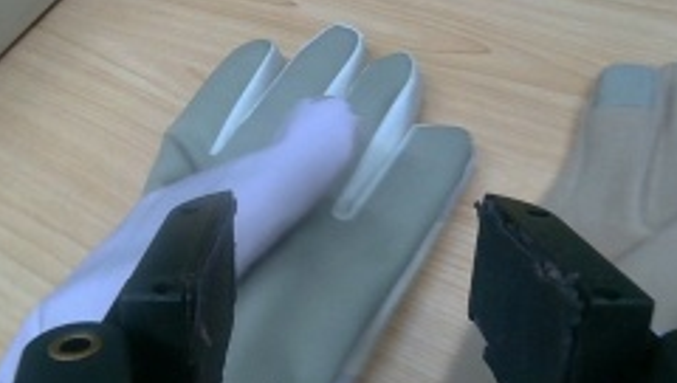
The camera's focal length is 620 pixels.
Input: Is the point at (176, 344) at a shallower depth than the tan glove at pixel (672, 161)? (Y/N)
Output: Y.
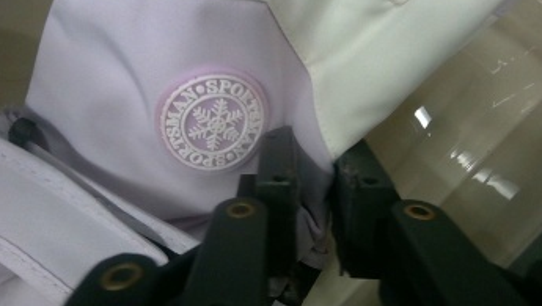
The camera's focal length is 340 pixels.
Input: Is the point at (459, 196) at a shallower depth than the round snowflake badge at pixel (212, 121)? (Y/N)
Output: N.
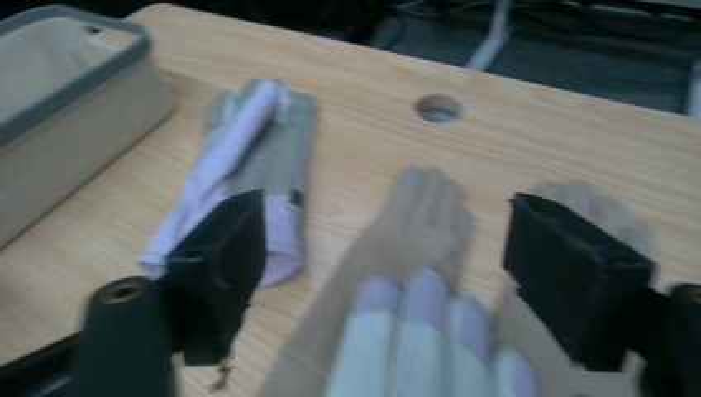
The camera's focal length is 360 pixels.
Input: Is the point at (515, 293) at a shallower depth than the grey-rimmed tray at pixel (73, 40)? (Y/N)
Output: Y.
